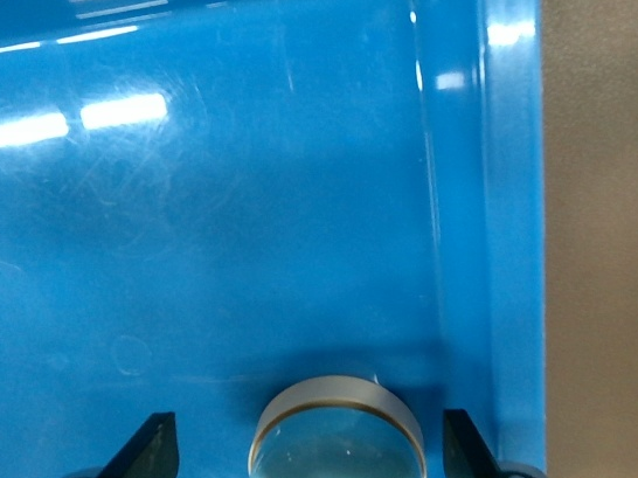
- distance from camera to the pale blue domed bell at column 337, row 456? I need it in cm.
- 13.5 centimetres
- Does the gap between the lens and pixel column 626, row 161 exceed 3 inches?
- yes
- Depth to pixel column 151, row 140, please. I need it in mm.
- 147 millimetres
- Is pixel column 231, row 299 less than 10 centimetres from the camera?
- no
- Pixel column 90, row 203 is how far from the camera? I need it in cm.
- 15.5 centimetres
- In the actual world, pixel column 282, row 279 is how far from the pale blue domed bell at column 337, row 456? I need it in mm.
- 58 millimetres
